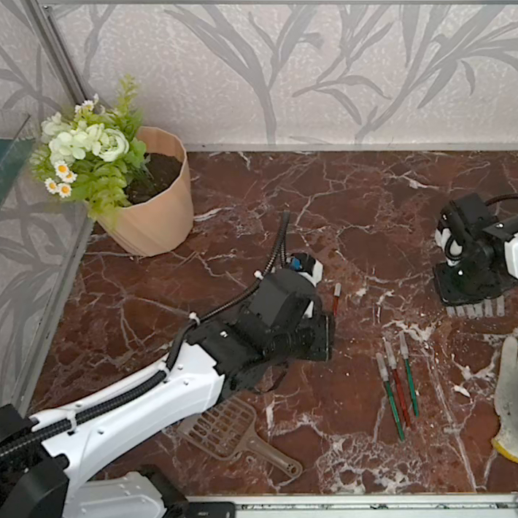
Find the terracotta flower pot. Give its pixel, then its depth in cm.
(159, 215), 91.6 cm
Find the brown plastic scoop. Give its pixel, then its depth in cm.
(225, 428), 84.4 cm
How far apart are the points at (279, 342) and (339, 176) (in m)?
0.563
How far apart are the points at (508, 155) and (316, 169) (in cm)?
44.1
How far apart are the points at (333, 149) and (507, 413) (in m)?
0.661
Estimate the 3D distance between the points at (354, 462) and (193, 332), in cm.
37.9
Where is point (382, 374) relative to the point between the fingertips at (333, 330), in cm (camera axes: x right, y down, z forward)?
8.1, 8.7, 5.7
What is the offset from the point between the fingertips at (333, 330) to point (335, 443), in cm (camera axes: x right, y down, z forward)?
0.3, 17.3, -0.8
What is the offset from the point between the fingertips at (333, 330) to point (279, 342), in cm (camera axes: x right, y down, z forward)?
-6.8, -2.6, -16.3
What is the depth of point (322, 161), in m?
1.209
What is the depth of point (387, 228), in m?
1.094
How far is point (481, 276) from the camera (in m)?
0.781
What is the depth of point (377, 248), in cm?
106.7
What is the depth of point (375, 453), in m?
0.821
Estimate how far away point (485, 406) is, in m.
0.865
